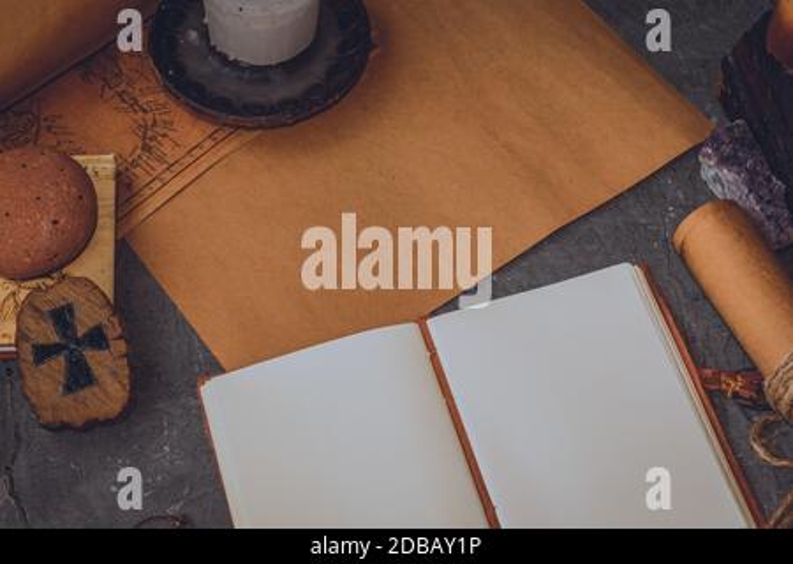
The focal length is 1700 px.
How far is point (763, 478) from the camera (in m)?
0.936
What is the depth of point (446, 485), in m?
0.905
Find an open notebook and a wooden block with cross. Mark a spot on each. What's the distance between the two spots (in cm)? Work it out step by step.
Open notebook: at (481, 423), depth ≈ 92.1 cm
Wooden block with cross: at (73, 355), depth ≈ 91.7 cm
Difference in the image plane ≈ 22.4 cm
Depth difference = 92.1 − 91.7 = 0.4 cm
Straight-line distance = √(difference in the image plane² + depth difference²) = √(22.4² + 0.4²) = 22.4 cm
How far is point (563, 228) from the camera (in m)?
1.004
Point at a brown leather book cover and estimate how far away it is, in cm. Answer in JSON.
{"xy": [709, 408], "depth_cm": 94.0}
